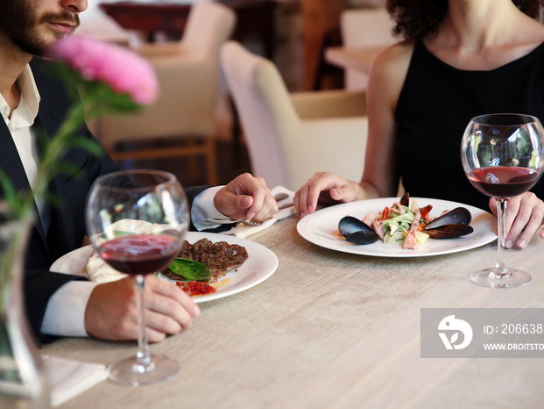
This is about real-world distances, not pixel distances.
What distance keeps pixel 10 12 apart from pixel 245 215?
0.63 metres

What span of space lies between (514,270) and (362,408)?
1.56 ft

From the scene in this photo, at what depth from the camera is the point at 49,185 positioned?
1.44 meters

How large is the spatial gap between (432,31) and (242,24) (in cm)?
474

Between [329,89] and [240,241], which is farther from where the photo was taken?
[329,89]

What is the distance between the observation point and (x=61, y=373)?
813mm

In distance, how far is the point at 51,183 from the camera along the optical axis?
1440 mm

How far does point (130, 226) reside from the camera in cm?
79

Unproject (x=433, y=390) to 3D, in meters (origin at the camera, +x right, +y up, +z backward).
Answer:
(0.18, -0.21, -0.77)

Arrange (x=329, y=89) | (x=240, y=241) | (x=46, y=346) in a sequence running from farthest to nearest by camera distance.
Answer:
(x=329, y=89)
(x=240, y=241)
(x=46, y=346)

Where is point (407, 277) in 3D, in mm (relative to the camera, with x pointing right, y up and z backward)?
(216, -116, -1093)

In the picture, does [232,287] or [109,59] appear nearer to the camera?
[109,59]

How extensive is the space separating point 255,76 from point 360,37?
2.25 m

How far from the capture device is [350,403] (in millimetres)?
747

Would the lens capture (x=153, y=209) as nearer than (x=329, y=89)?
Yes

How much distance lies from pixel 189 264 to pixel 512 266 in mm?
525

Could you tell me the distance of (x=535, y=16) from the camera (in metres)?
1.91

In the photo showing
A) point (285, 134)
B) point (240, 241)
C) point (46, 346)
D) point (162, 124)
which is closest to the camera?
point (46, 346)

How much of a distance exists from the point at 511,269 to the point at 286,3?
6.05 m

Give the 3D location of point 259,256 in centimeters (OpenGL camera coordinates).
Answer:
(-2, -9, -116)

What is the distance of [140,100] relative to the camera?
0.55 meters

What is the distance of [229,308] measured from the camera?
1004 mm

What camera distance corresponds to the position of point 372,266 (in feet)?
3.78
